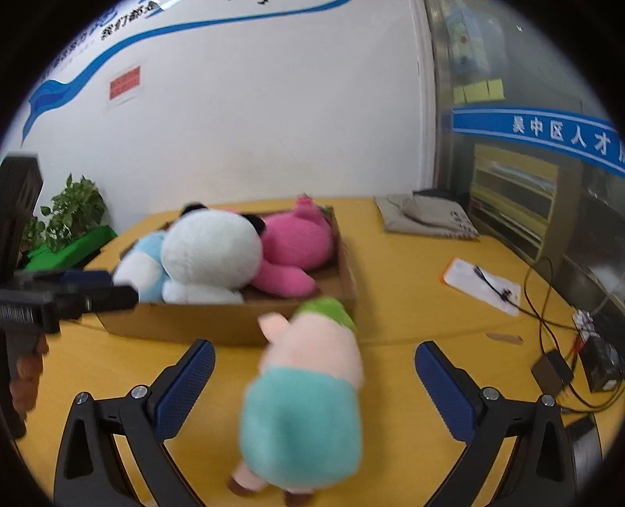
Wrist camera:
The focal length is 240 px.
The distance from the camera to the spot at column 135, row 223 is 90 cm.
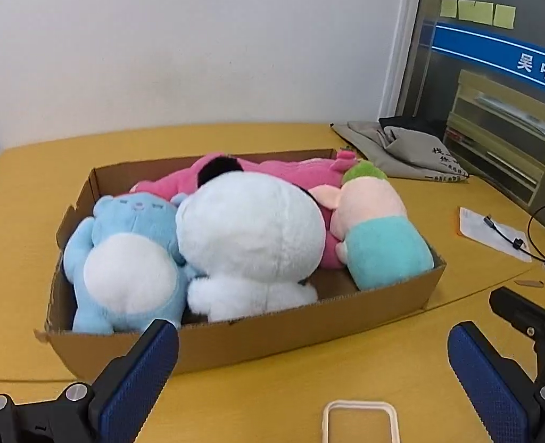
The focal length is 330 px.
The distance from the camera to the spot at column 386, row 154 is 73 cm.
